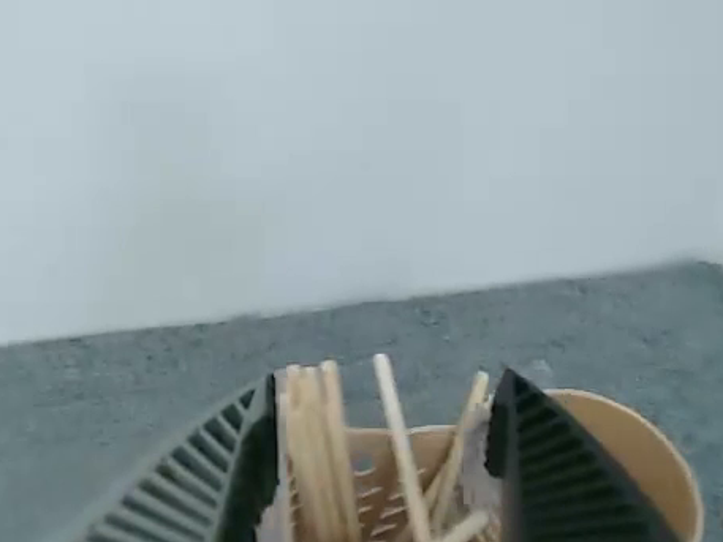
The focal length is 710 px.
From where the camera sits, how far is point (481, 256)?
1.955 feet

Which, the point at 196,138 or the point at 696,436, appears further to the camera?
the point at 696,436

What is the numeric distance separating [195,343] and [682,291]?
458mm

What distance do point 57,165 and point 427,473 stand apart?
25.8 cm

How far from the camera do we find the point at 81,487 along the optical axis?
39.6 cm

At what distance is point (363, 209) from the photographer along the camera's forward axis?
0.50 metres

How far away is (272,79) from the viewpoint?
405 mm

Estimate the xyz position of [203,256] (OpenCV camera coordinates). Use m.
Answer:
(-0.106, -0.010, 0.476)

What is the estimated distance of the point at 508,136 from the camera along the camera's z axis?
0.51 m

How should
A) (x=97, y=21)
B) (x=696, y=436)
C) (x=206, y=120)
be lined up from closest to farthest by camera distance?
(x=97, y=21), (x=206, y=120), (x=696, y=436)

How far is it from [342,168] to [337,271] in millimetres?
96

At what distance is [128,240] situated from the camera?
0.44 metres

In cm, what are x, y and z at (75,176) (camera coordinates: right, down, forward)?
(-16.1, -5.3, 39.8)

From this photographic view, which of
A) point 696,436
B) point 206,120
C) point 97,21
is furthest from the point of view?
point 696,436

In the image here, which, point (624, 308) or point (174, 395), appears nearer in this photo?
point (174, 395)

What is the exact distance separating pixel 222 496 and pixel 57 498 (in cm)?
34.3

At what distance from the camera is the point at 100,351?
469 mm

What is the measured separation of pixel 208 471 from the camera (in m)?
0.10

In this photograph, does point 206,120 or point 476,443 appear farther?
point 206,120

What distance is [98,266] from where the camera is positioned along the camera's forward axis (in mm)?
447

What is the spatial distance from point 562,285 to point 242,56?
0.38 metres

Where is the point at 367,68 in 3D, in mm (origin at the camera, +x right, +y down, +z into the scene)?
(4, -120, 425)

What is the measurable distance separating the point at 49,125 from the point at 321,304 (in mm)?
248
